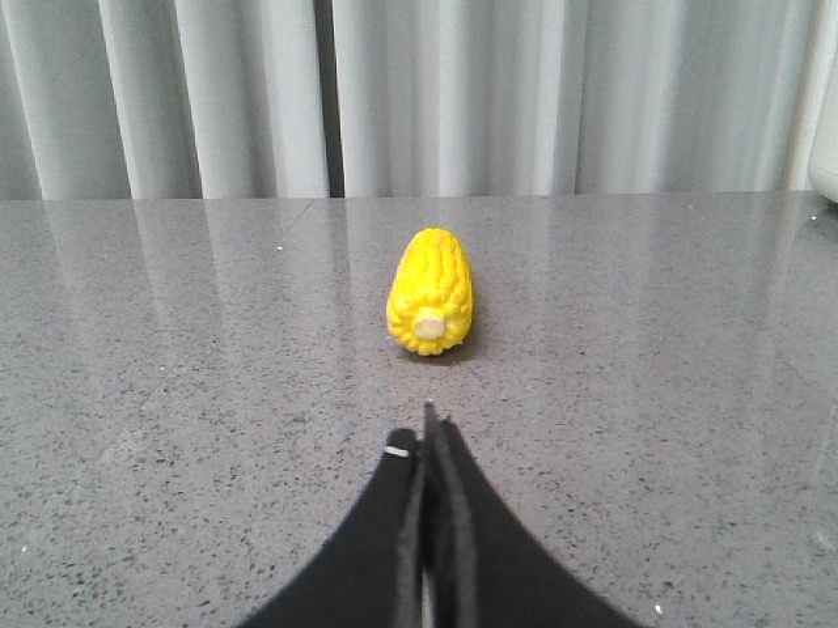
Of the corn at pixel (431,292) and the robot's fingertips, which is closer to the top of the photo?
The corn at pixel (431,292).
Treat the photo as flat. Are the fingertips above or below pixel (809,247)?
Below.
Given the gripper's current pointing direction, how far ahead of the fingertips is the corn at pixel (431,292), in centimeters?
24 cm.
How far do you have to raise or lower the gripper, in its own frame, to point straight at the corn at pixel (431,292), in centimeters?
Down by 5 cm.
